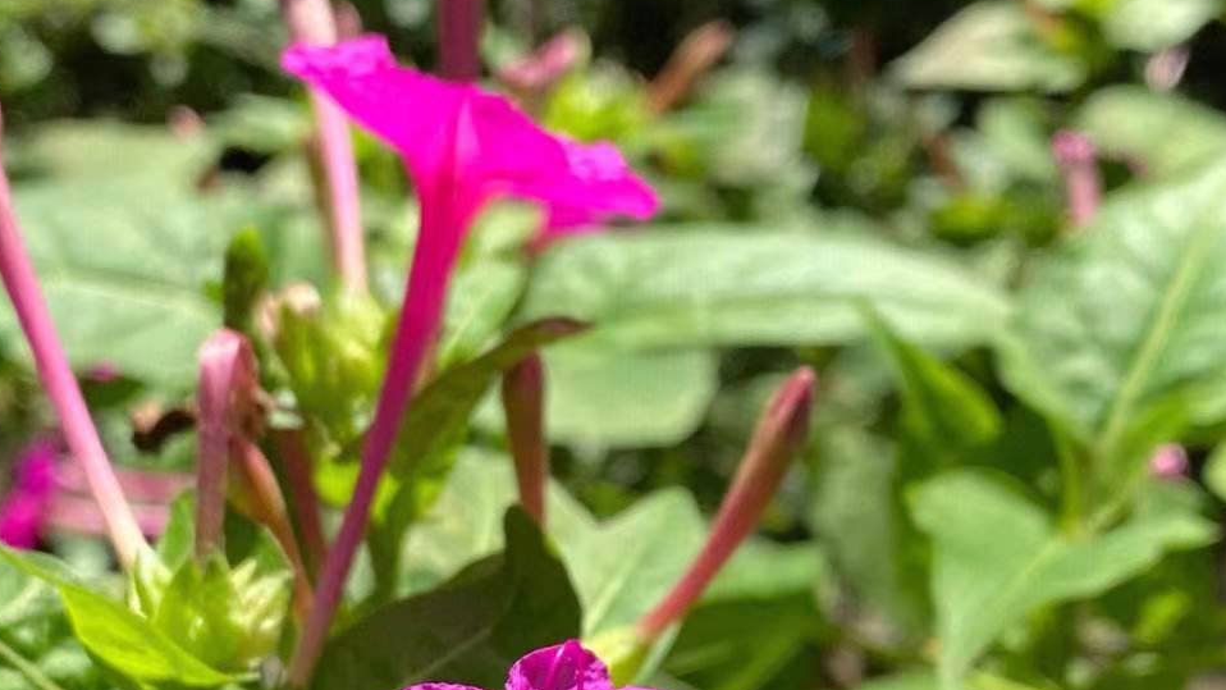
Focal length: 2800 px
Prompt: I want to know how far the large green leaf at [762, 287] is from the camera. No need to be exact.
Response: 261 millimetres

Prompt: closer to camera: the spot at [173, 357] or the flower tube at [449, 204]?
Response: the flower tube at [449, 204]

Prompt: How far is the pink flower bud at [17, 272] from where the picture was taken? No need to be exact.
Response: 191 millimetres

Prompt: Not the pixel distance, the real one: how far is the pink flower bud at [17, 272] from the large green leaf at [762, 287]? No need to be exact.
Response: 90 millimetres

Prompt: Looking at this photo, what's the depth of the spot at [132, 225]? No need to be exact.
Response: 266 millimetres

